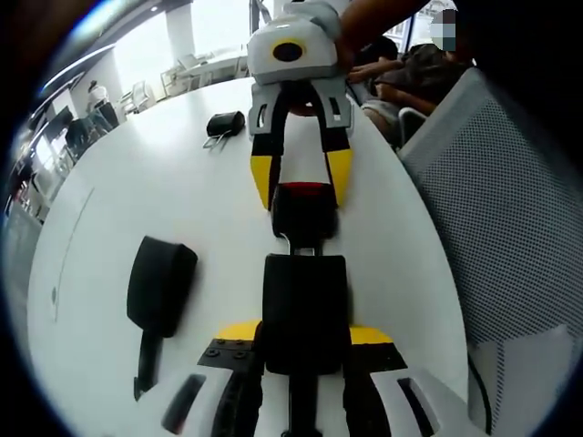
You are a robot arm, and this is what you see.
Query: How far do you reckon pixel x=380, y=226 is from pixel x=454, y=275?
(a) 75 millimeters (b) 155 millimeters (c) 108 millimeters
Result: c
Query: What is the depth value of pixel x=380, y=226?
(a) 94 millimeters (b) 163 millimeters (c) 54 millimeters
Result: b
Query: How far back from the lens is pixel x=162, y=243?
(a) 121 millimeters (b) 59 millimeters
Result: a
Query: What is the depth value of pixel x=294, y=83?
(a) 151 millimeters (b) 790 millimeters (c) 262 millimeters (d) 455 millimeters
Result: a
